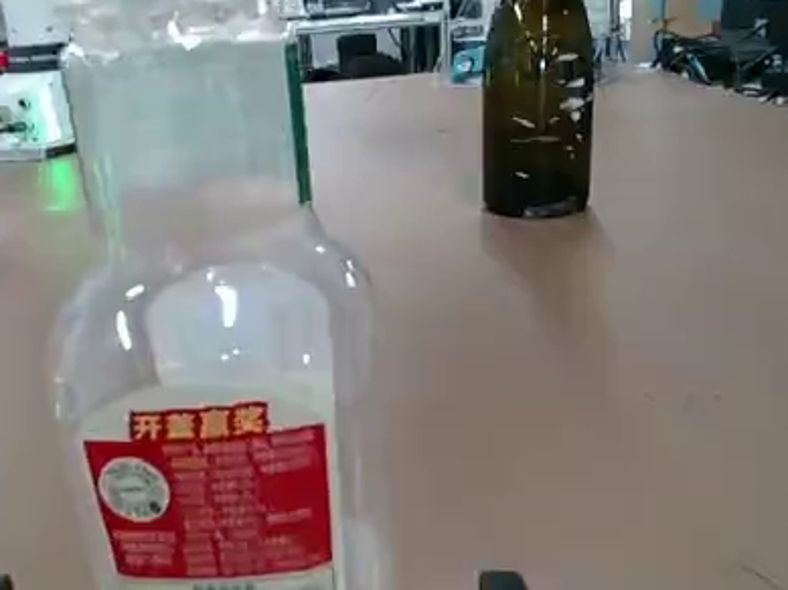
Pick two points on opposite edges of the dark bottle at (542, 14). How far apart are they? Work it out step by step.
Real span ≈ 6.8 cm
Endpoints: (496, 13), (587, 16)
Apparent span = √((587 − 496)² + (16 − 13)²) = 91 px
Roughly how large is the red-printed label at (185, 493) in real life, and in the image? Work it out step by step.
Real span ≈ 4.0 cm
Endpoints: (99, 500), (327, 483)
Apparent span = √((327 − 99)² + (500 − 483)²) = 229 px
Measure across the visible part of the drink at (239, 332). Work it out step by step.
Real span ≈ 5.8 cm
Endpoints: (59, 348), (370, 322)
Apparent span = √((370 − 59)² + (348 − 322)²) = 312 px
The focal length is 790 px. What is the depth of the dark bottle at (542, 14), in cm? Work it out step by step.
Distance from the camera = focal length × real span ÷ apparent span = 790 × 6.8 ÷ 91 = 59.0 cm
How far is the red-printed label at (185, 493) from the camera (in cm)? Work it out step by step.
Distance from the camera = focal length × real span ÷ apparent span = 790 × 4.0 ÷ 229 = 13.8 cm
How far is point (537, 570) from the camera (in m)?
0.26
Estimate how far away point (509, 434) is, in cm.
33.3
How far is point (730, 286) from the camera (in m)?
0.46
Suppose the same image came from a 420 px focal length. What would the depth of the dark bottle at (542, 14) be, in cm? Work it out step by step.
Distance from the camera = focal length × real span ÷ apparent span = 420 × 6.8 ÷ 91 = 31.4 cm
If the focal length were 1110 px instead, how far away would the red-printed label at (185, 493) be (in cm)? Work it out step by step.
Distance from the camera = focal length × real span ÷ apparent span = 1110 × 4.0 ÷ 229 = 19.4 cm
